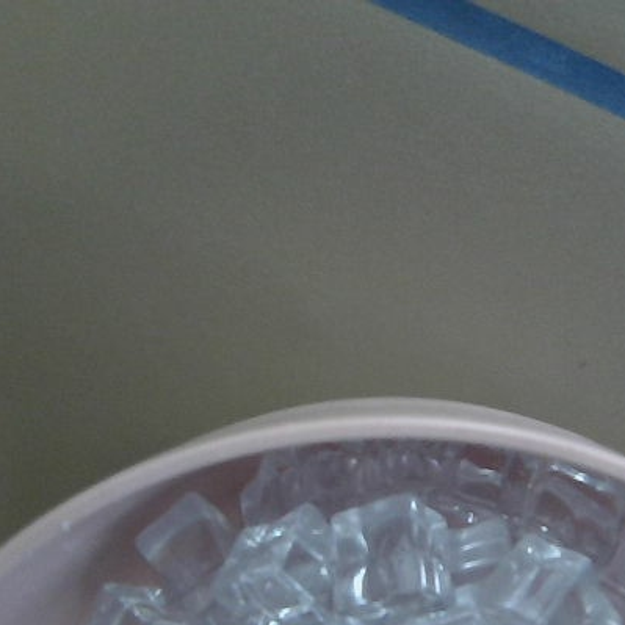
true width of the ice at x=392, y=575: 2.6 cm
